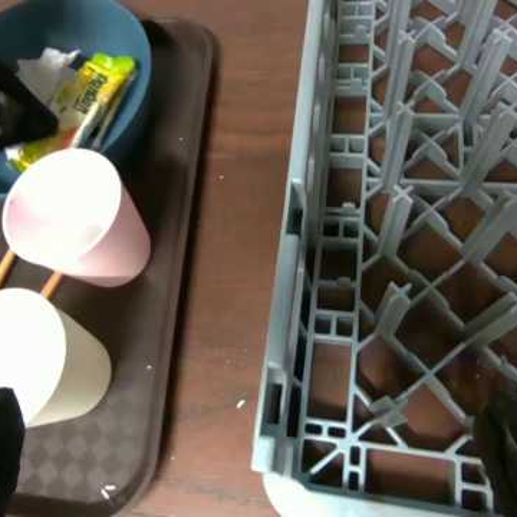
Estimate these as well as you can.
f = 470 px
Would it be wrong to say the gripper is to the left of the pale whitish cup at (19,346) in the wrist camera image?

yes

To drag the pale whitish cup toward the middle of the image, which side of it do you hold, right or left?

right

